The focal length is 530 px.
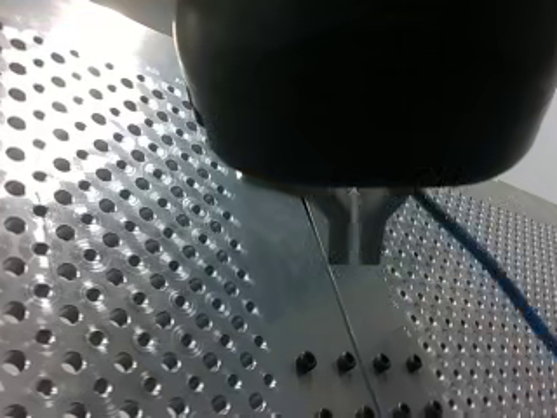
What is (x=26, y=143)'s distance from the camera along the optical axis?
25.7 centimetres

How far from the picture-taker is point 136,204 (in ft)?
0.90

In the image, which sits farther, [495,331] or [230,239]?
[495,331]

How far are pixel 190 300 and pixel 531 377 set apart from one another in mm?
300

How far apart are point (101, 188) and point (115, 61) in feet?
0.35

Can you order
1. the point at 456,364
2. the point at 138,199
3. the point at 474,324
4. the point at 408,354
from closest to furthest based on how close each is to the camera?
the point at 138,199 < the point at 408,354 < the point at 456,364 < the point at 474,324

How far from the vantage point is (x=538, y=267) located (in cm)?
56.4

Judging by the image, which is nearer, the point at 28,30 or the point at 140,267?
the point at 140,267

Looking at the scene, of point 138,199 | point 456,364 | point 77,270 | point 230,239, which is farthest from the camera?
point 456,364

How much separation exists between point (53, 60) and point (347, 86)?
0.27 metres

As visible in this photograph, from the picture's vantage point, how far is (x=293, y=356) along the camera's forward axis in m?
0.27

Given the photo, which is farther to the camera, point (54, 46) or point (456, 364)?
point (456, 364)

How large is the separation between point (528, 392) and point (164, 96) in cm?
33.9

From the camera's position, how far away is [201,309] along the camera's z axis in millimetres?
256

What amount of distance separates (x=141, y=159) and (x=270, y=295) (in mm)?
103

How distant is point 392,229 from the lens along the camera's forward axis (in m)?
0.42

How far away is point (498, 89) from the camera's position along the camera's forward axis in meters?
0.08

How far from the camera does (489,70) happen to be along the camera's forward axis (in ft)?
0.24

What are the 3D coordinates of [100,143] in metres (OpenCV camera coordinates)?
(-0.093, -0.034, 0.286)

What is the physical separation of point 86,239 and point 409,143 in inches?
7.60

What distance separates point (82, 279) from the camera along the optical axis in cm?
22.9

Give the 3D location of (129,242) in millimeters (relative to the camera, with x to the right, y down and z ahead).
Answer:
(-70, 16, 255)

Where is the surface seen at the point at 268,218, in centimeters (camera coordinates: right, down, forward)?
(-0.6, 0.6, 33.1)
